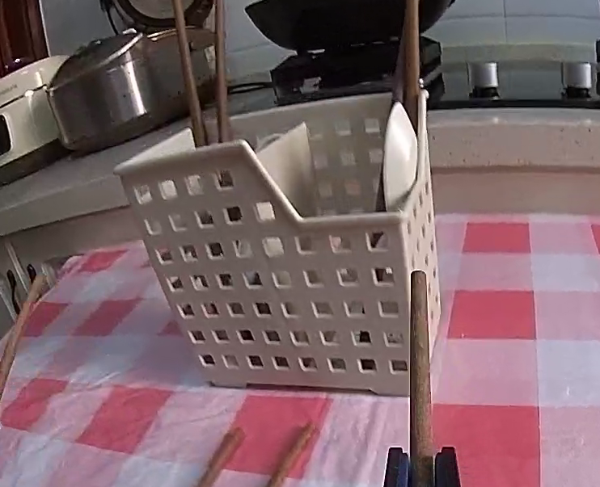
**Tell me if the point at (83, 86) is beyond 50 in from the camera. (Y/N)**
N

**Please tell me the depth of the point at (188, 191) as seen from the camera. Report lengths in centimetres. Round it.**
24 cm

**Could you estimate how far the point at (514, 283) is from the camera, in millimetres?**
331 mm

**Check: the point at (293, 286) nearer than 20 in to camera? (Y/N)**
Y

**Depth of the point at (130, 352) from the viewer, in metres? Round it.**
0.37 m

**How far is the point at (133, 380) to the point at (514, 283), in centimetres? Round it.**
28 cm

